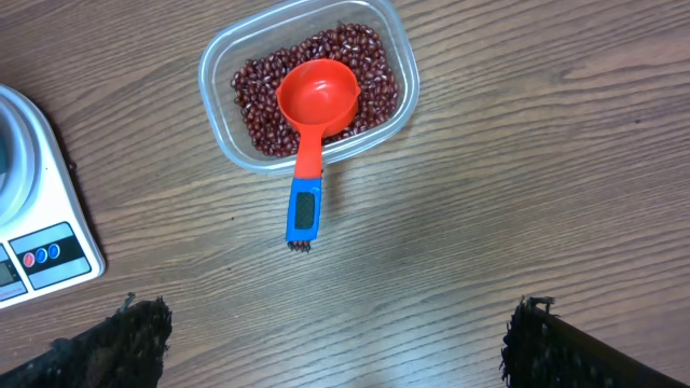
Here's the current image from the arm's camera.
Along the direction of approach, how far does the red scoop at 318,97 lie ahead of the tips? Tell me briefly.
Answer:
I'd say 230 millimeters.
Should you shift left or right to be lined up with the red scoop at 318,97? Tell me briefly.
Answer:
Looks like left.
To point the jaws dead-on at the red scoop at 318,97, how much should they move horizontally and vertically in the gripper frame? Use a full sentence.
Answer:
Move the gripper 21 millimeters to the left and 21 millimeters up.
